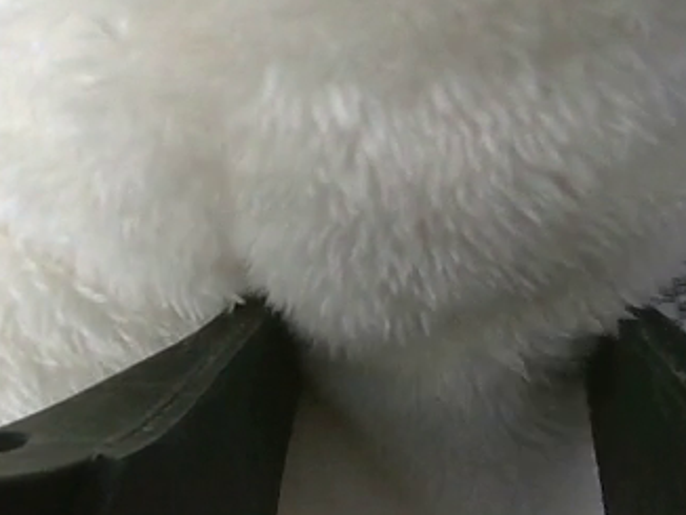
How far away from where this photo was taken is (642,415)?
0.094 m

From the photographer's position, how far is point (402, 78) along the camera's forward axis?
133mm

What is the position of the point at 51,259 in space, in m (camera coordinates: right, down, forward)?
(-0.053, 0.000, 0.161)

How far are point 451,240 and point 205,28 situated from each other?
0.056m

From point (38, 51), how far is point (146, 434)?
93 millimetres

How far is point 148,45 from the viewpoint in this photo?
14.5 centimetres

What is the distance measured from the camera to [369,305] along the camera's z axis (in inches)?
5.57

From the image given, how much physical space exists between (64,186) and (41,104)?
0.59 inches

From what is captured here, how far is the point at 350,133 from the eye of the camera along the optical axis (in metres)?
0.132

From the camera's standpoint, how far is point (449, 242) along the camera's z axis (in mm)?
135

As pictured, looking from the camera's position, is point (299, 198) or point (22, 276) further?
point (22, 276)

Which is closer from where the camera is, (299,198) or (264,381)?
(264,381)

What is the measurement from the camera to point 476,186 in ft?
0.429

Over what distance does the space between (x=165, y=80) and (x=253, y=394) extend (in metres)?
0.061

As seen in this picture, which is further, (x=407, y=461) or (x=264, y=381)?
(x=407, y=461)

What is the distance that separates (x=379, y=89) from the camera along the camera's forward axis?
0.132 metres

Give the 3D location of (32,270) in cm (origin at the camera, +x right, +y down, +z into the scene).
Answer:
(-5.7, 0.2, 16.2)
